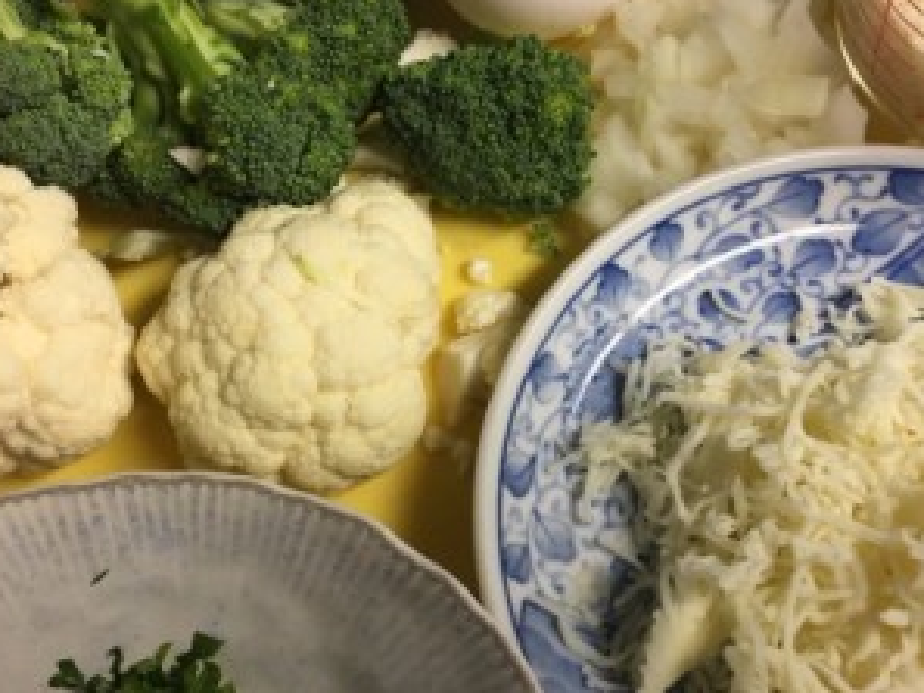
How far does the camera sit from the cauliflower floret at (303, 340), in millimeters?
around 477mm
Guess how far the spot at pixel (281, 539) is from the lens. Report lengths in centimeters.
around 44.2cm
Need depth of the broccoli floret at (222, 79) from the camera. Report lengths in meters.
around 0.490m
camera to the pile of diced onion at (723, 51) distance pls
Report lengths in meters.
around 0.513m
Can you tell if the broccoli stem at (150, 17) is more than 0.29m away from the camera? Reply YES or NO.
YES
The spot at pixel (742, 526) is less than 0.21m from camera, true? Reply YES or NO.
NO
